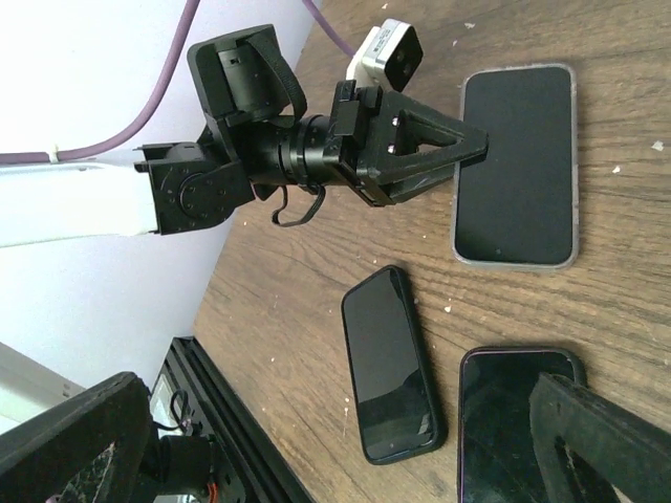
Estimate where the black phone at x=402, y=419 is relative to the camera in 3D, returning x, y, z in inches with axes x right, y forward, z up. [2.0, 11.8, -4.9]
